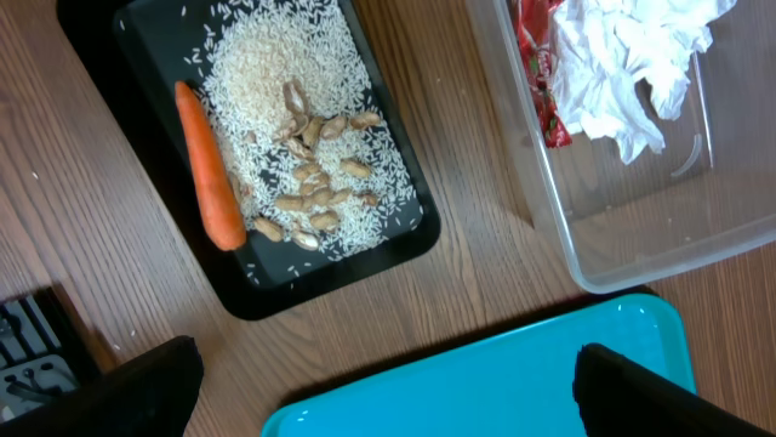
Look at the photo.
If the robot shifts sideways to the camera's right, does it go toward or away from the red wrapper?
Toward.

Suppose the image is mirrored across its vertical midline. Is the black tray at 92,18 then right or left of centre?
Right.

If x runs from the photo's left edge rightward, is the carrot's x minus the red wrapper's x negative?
Yes.

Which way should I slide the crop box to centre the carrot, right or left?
Left.

